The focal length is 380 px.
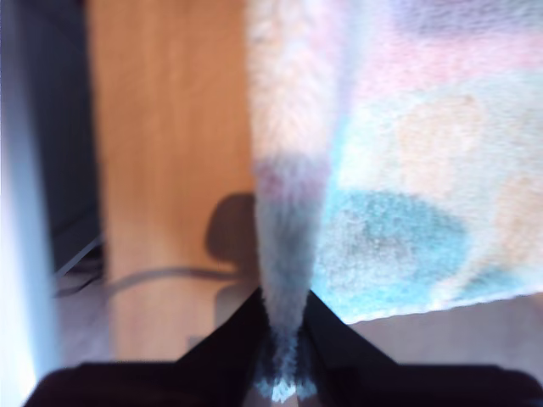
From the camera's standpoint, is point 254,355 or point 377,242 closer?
point 254,355

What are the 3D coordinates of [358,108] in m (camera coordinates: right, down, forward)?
(0.028, -0.034, 0.132)

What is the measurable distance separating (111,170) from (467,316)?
145 millimetres

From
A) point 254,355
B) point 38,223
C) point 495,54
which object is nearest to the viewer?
point 254,355

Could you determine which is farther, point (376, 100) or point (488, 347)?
point (488, 347)

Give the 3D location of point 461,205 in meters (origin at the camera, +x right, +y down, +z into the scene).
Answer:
(0.067, 0.000, 0.140)

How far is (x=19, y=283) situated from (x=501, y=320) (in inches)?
7.36

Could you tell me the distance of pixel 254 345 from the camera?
8.5 cm

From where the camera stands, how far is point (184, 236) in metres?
0.142

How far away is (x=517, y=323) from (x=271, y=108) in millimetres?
128

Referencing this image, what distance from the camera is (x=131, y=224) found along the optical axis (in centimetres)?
14.0

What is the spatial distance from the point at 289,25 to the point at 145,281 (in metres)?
0.105

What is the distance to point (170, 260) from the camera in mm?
143

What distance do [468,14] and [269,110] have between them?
0.073 meters

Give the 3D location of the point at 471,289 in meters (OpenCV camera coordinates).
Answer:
(0.074, 0.032, 0.147)

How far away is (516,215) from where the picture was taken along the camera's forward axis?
141 millimetres

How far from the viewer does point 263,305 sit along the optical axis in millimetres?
104

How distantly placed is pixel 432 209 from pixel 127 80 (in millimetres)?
117

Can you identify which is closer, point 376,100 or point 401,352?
point 376,100

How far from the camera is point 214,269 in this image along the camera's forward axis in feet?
0.475

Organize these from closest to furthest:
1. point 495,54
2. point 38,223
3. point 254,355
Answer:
point 254,355 < point 495,54 < point 38,223

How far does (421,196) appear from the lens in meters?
0.138

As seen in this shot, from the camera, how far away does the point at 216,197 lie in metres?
0.141
